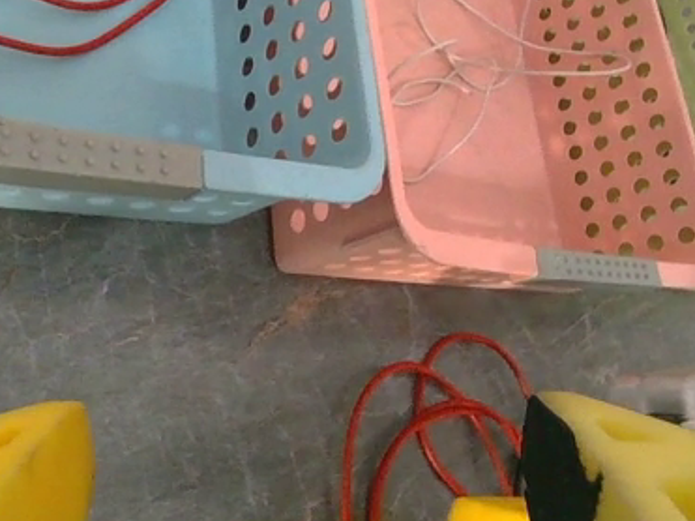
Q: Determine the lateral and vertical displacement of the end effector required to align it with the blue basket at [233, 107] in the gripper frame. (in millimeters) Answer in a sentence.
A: Move the gripper 29 mm to the left and 36 mm down.
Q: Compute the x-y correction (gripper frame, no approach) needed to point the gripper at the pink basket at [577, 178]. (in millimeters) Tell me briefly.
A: Move 149 mm to the right and 113 mm down.
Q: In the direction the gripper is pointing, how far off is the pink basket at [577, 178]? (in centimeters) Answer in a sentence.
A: The pink basket at [577, 178] lies ahead of the gripper tips, along the gripper axis, by 29.2 cm.
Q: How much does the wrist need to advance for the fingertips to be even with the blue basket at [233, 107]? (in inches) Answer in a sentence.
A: The axial distance from the jaws to the blue basket at [233, 107] is 7.9 in.
